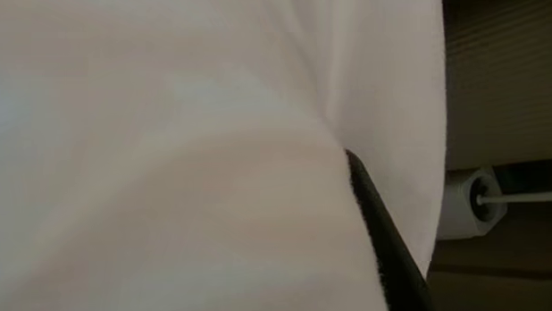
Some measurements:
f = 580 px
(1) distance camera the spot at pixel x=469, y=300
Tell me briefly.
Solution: Somewhere near 96.7 centimetres.
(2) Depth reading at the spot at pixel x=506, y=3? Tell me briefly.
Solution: Close to 76.7 centimetres.
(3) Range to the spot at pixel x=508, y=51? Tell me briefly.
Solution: 79.9 centimetres from the camera.
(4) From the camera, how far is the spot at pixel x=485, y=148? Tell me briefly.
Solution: Approximately 92.5 centimetres.
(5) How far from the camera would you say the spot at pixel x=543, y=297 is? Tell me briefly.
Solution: Maybe 83.9 centimetres.
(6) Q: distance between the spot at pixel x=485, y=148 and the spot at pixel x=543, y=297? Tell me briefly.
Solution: Around 24.2 centimetres, point to point.
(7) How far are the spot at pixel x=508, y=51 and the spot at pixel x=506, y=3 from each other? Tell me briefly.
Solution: About 6.7 centimetres apart.
